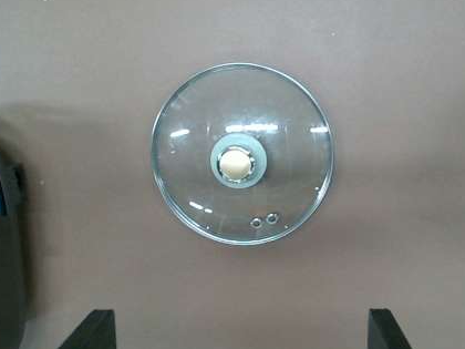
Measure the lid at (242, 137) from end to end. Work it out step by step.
Physical size ~ 23.7 cm
Edge pixels: (242, 63), (242, 243)
Size in the image = 243 - 63 = 180 px
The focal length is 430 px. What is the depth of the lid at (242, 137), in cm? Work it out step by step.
Distance = focal length * physical size / size in the image = 430 * 23.7 / 180 = 56.6 cm
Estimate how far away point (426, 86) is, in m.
0.533
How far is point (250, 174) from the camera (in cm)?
51.4
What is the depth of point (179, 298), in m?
0.602
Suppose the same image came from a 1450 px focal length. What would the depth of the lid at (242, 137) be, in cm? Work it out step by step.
Distance = focal length * physical size / size in the image = 1450 * 23.7 / 180 = 190.9 cm
